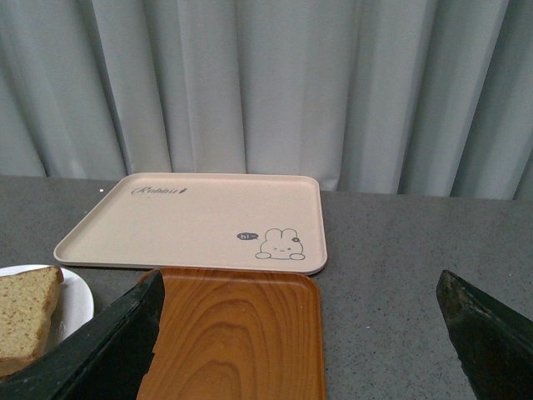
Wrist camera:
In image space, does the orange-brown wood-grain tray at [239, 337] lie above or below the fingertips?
below
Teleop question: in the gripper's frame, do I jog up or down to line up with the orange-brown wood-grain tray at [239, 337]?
down
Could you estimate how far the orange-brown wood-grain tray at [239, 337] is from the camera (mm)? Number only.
347
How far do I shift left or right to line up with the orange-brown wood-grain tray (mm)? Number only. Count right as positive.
-37
